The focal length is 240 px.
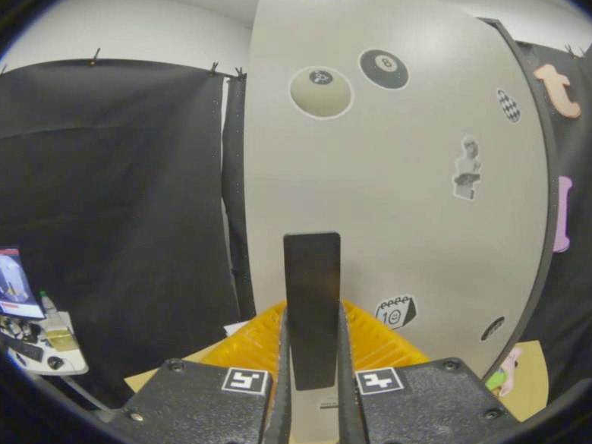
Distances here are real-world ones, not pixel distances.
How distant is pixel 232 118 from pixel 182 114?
26.8cm

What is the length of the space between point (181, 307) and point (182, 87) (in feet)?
3.954

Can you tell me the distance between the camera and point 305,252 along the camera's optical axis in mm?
130

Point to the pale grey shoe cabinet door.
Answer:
[394,183]

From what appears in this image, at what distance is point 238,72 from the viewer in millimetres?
1054

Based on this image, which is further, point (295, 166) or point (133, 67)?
point (133, 67)

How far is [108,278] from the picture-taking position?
0.789 meters

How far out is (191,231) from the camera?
3.435 feet

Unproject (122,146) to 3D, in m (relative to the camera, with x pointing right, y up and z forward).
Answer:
(-0.732, 0.344, 0.776)

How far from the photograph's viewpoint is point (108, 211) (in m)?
0.778

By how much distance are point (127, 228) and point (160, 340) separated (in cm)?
64.6

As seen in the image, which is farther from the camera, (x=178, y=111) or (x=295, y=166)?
(x=178, y=111)

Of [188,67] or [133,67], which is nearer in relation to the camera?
[133,67]

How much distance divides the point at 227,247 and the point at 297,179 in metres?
1.082

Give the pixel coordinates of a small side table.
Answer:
(45, 346)

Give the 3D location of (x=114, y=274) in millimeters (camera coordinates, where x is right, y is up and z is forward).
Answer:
(-784, -272, 807)

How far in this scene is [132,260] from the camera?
866 mm

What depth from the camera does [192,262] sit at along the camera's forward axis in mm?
1051

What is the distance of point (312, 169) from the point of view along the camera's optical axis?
173 mm
